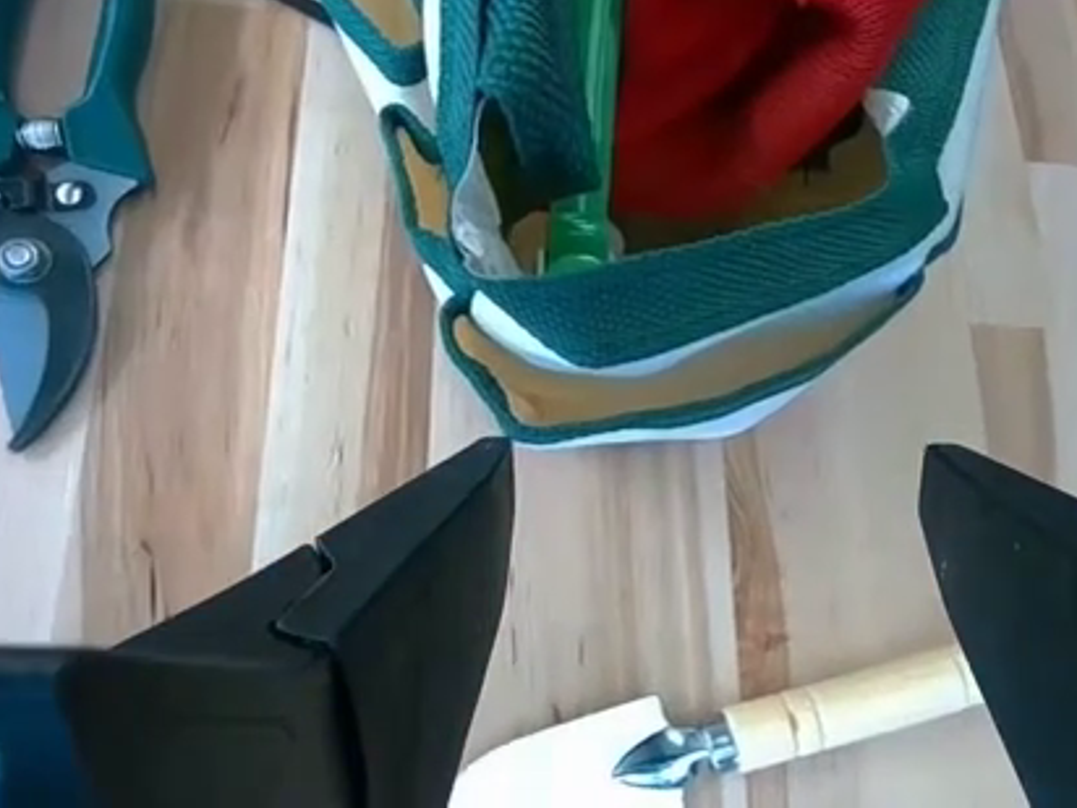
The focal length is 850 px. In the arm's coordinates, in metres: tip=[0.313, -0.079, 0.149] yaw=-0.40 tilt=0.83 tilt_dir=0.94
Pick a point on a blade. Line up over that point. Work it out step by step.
Blade: pixel (545, 770)
Where the gripper would land: (553, 633)
Offset right in the picture ≈ -0.001 m
Offset up in the picture ≈ -0.034 m
Picture right, in the arm's axes = (cos(yaw), sin(yaw)) = (cos(-0.40), sin(-0.40)) = (0.921, -0.389)
Picture up, in the arm's axes = (-sin(yaw), cos(yaw)) = (0.389, 0.921)
Move = offset right × picture right + offset up × picture up = -0.001 × (0.921, -0.389) + (-0.034) × (0.389, 0.921) = (-0.014, -0.031) m
New position = tip + move = (0.313, -0.079) + (-0.014, -0.031) = (0.299, -0.110) m
Distance to move = √((-0.014)² + (-0.031)²) = 0.034 m
Lined up before the move (within 0.02 m)? 0.034 ≥ 0.02, so no
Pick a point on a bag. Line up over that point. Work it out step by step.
Bag: pixel (662, 346)
Where the gripper would land: (553, 633)
Offset right in the picture ≈ -0.004 m
Offset up in the picture ≈ 0.028 m
Picture right, in the arm's axes = (cos(yaw), sin(yaw)) = (cos(-0.40), sin(-0.40)) = (0.921, -0.389)
Picture up, in the arm's axes = (-sin(yaw), cos(yaw)) = (0.389, 0.921)
Move = offset right × picture right + offset up × picture up = -0.004 × (0.921, -0.389) + 0.028 × (0.389, 0.921) = (0.007, 0.027) m
New position = tip + move = (0.313, -0.079) + (0.007, 0.027) = (0.320, -0.052) m
Distance to move = √(0.007² + 0.027²) = 0.028 m
Lined up before the move (within 0.02 m)? 0.028 ≥ 0.02, so no
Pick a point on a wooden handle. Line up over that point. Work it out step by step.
Wooden handle: pixel (877, 702)
Where the gripper would land: (553, 633)
Offset right in the picture ≈ 0.091 m
Offset up in the picture ≈ -0.017 m
Picture right, in the arm's axes = (cos(yaw), sin(yaw)) = (cos(-0.40), sin(-0.40)) = (0.921, -0.389)
Picture up, in the arm's axes = (-sin(yaw), cos(yaw)) = (0.389, 0.921)
Move = offset right × picture right + offset up × picture up = 0.091 × (0.921, -0.389) + (-0.017) × (0.389, 0.921) = (0.077, -0.051) m
New position = tip + move = (0.313, -0.079) + (0.077, -0.051) = (0.390, -0.130) m
Distance to move = √(0.077² + (-0.051)²) = 0.092 m
Lined up before the move (within 0.02 m)? 0.092 ≥ 0.02, so no
